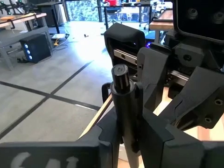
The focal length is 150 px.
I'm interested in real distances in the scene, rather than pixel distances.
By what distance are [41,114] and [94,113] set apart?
670 millimetres

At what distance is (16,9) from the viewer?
10.699 feet

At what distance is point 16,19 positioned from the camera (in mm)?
2805

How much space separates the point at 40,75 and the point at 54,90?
0.67 meters

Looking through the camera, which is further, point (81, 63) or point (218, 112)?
point (81, 63)

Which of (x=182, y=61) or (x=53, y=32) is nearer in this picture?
(x=182, y=61)

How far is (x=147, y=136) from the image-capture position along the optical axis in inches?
3.02

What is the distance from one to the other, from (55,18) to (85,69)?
225.7 cm

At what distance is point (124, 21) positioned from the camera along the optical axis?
15.660ft

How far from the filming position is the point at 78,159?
3.6 cm

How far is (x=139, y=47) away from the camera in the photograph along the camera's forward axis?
0.17 m

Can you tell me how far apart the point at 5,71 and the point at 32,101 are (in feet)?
4.55

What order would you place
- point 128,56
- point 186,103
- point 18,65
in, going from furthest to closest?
point 18,65, point 128,56, point 186,103

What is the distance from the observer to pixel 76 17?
199.40 inches

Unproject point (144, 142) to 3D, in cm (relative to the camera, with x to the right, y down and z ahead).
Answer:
(1.8, 3.2, 8.1)

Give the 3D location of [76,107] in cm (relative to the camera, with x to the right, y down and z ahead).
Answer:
(-45.0, 30.4, 190.6)

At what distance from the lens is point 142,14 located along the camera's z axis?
4440 mm

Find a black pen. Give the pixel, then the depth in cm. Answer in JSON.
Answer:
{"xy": [120, 107], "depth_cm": 7.4}
